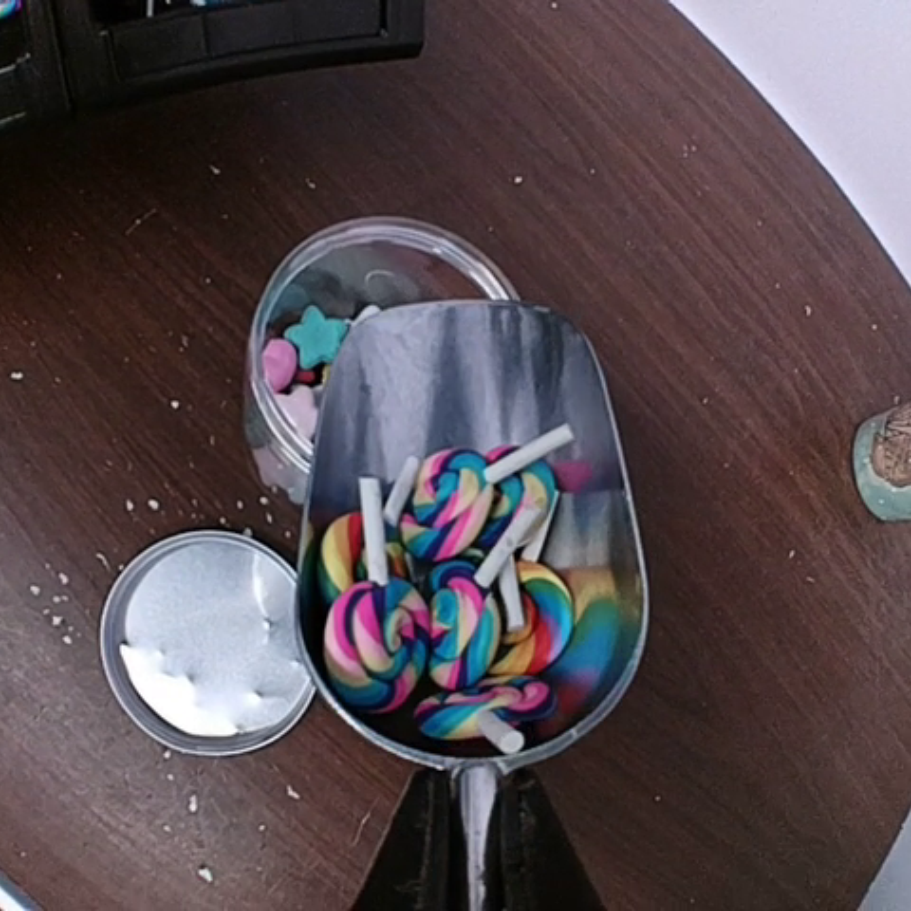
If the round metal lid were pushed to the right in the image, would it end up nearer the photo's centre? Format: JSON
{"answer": "yes"}
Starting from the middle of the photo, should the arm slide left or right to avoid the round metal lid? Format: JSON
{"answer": "right"}
